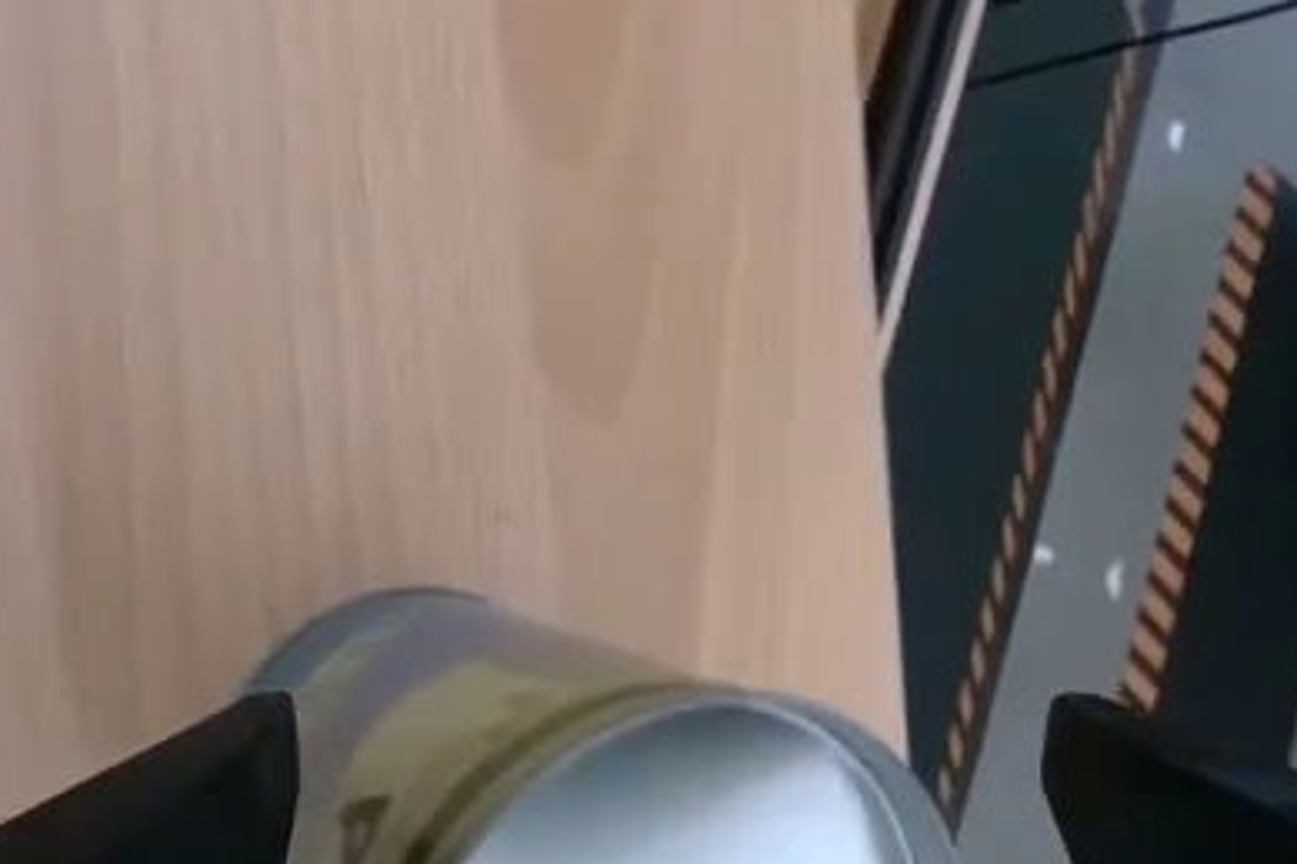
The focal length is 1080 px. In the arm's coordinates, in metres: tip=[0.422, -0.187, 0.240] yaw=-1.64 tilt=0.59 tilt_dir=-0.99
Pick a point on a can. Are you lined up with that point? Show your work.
Can: at (628, 858)
Where the gripper would land: (633, 717)
Error right in the image ~ 0.001 m
Error up in the image ~ -0.016 m
Image right, in the arm's axes = (cos(yaw), sin(yaw)) = (cos(-1.64), sin(-1.64)) = (-0.069, -0.998)
Image up, in the arm's axes = (-sin(yaw), cos(yaw)) = (0.998, -0.069)
Move = error right * image right + error up * image up = 0.001 * (-0.069, -0.998) + (-0.016) * (0.998, -0.069) = (-0.016, 0.000) m
Goal = tip + move = (0.422, -0.187) + (-0.016, 0.000) = (0.406, -0.187) m
Length of the move = sqrt((-0.016)**2 + 0.000**2) = 0.016 m
Lined up (within 0.02 m)? 0.016 < 0.02, so yes
